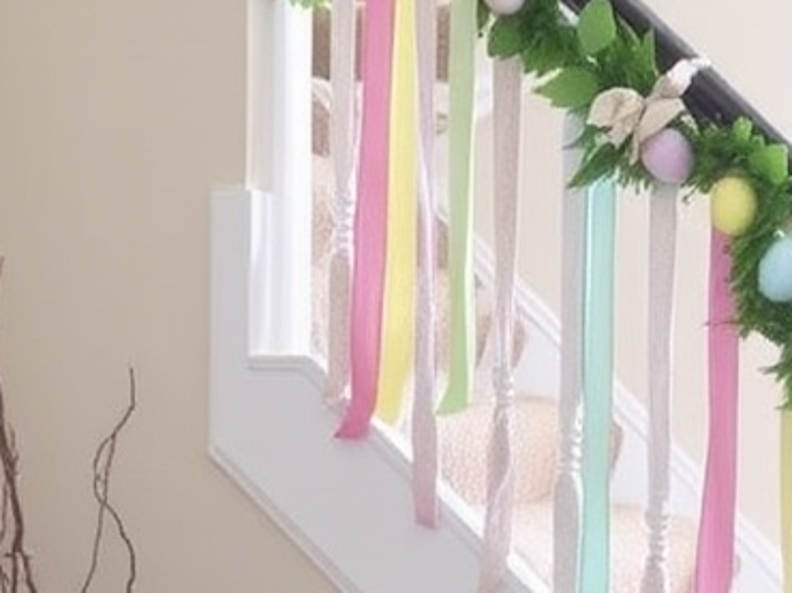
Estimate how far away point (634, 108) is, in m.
3.205
